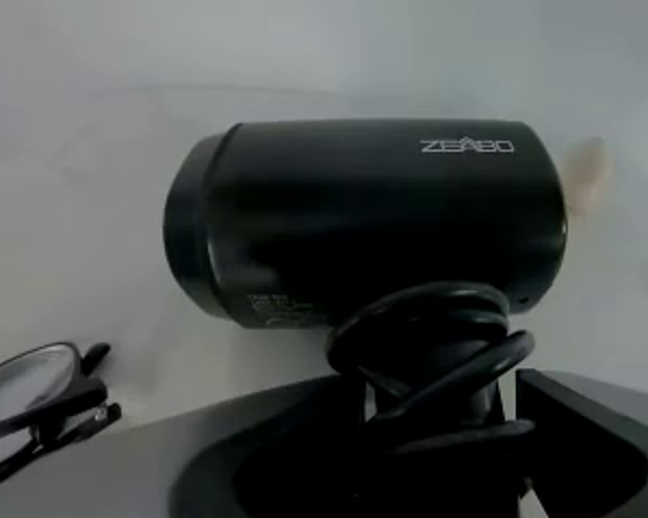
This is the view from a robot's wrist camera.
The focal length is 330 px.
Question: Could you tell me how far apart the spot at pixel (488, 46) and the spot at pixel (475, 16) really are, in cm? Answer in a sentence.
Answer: The distance separating the spot at pixel (488, 46) and the spot at pixel (475, 16) is roughly 3.3 cm.

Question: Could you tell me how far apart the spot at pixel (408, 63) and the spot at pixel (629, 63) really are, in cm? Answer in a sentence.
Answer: The distance separating the spot at pixel (408, 63) and the spot at pixel (629, 63) is roughly 24.1 cm.

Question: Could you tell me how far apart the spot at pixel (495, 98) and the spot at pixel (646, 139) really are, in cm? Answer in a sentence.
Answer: The distance separating the spot at pixel (495, 98) and the spot at pixel (646, 139) is roughly 20.1 cm.

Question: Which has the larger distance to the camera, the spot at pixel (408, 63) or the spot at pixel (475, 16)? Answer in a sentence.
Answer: Seen from the camera, of the spot at pixel (408, 63) and the spot at pixel (475, 16) the further one is the spot at pixel (408, 63).

